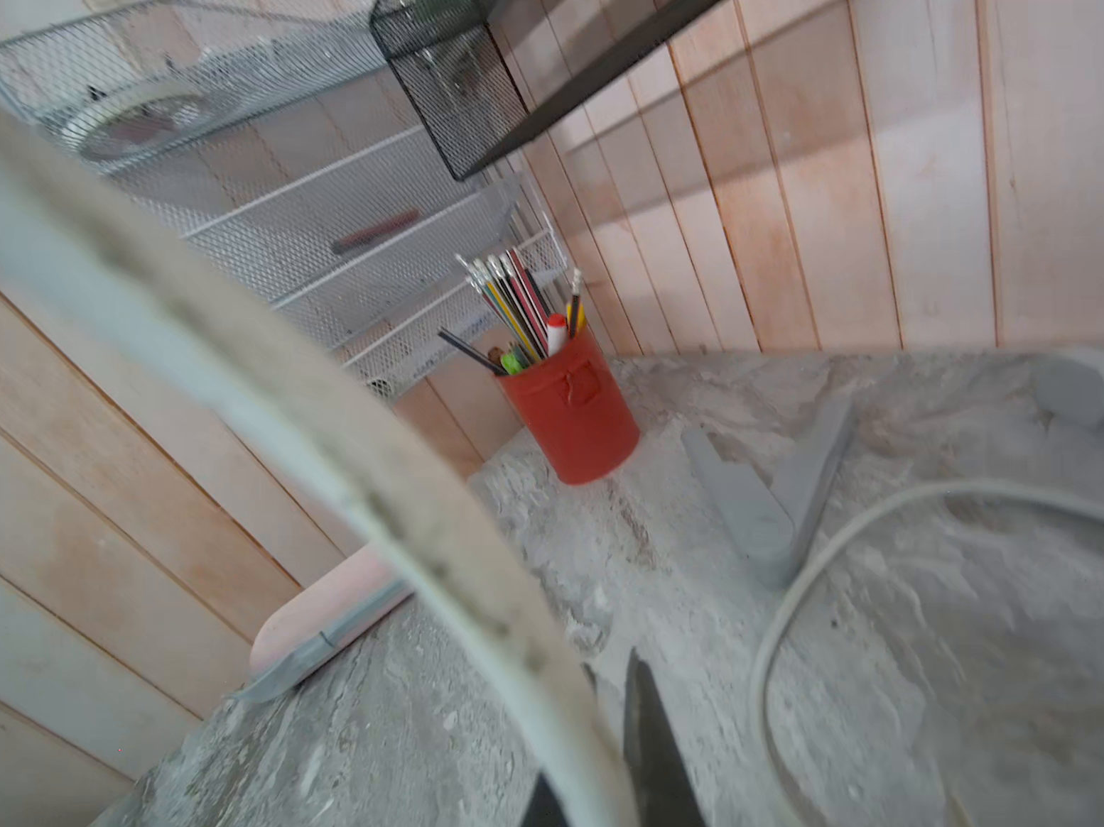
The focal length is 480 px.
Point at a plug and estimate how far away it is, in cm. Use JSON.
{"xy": [1084, 377], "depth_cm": 24.0}
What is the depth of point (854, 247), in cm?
38.4
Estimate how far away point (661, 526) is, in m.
0.34
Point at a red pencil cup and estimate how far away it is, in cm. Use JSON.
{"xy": [563, 395], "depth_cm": 39.6}
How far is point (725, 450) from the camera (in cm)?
37.9
